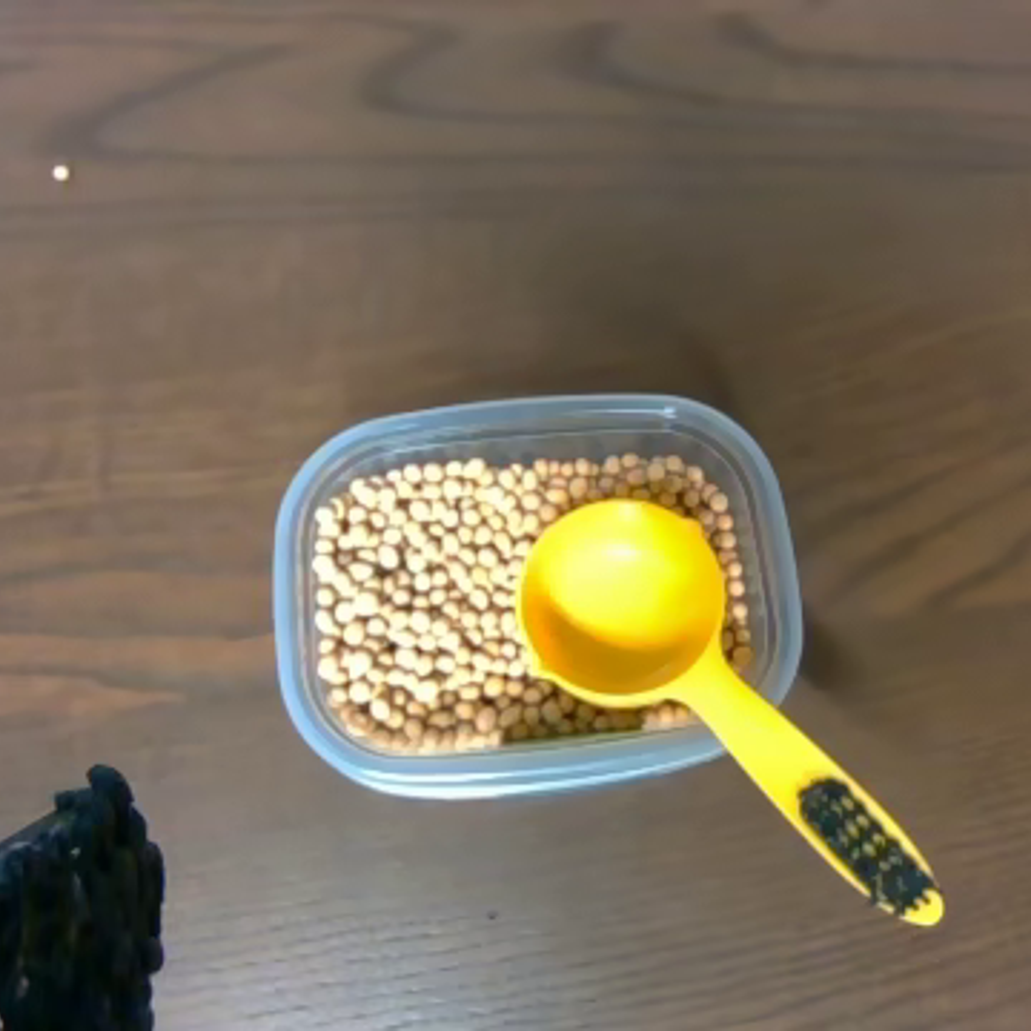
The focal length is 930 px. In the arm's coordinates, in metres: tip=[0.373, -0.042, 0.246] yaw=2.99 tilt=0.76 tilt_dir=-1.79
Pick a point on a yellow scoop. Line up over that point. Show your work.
Yellow scoop: pixel (625, 599)
Spot straight below the gripper: (544, 831)
Error right in the picture ≈ 0.023 m
Error up in the picture ≈ 0.070 m
Picture right, in the arm's axes = (cos(yaw), sin(yaw)) = (cos(2.99), sin(2.99)) = (-0.989, 0.151)
Picture up, in the arm's axes = (-sin(yaw), cos(yaw)) = (-0.151, -0.989)
Move = error right × picture right + error up × picture up = 0.023 × (-0.989, 0.151) + 0.070 × (-0.151, -0.989) = (-0.033, -0.066) m
Goal = tip + move = (0.373, -0.042) + (-0.033, -0.066) = (0.340, -0.108) m
Distance to move = √((-0.033)² + (-0.066)²) = 0.074 m
Lined up before moving (within 0.02 m)? 0.074 ≥ 0.02, so no
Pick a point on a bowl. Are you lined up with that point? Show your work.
Bowl: pixel (605, 425)
Spot straight below the gripper: (544, 831)
Error right in the picture ≈ 0.016 m
Error up in the picture ≈ 0.127 m
Picture right, in the arm's axes = (cos(yaw), sin(yaw)) = (cos(2.99), sin(2.99)) = (-0.989, 0.151)
Picture up, in the arm's axes = (-sin(yaw), cos(yaw)) = (-0.151, -0.989)
Move = error right × picture right + error up × picture up = 0.016 × (-0.989, 0.151) + 0.127 × (-0.151, -0.989) = (-0.035, -0.123) m
Goal = tip + move = (0.373, -0.042) + (-0.035, -0.123) = (0.338, -0.165) m
Distance to move = √((-0.035)² + (-0.123)²) = 0.128 m
Lined up (within 0.02 m)? 0.128 ≥ 0.02, so no
